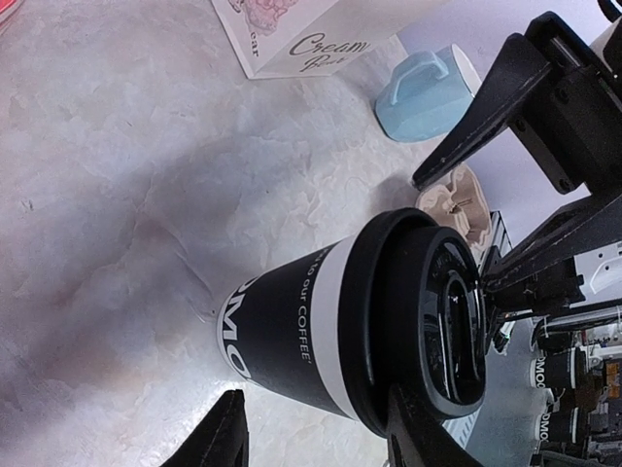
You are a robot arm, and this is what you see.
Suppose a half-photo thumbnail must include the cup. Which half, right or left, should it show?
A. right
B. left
A
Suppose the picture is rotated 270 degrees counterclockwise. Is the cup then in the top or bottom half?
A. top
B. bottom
B
